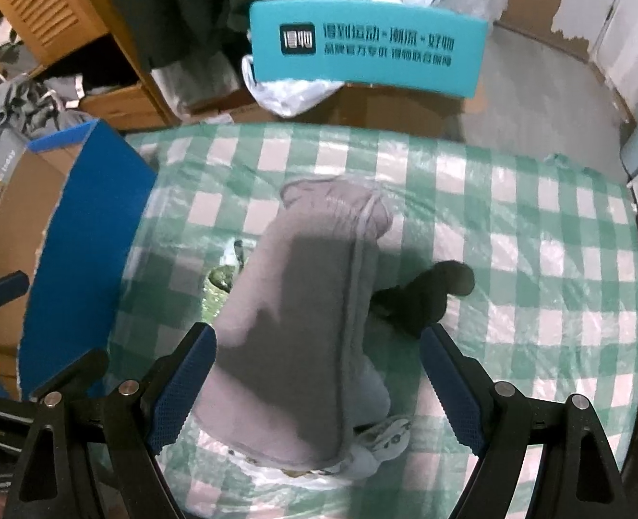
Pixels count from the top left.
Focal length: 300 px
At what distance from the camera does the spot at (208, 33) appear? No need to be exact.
0.38 m from the camera.
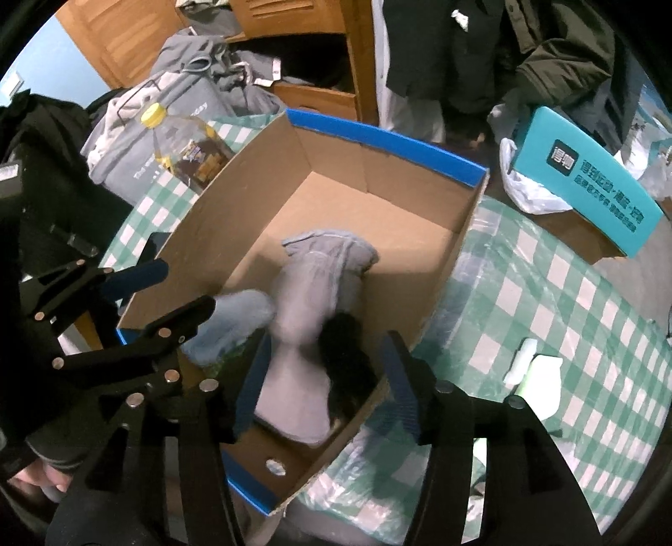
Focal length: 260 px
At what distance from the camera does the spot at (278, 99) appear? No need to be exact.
0.77 m from the camera.
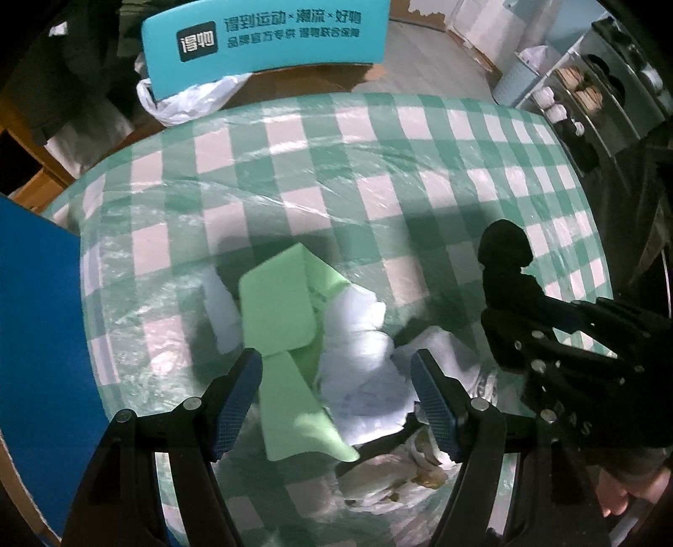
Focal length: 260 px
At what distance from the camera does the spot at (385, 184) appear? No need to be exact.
0.19 m from the camera.
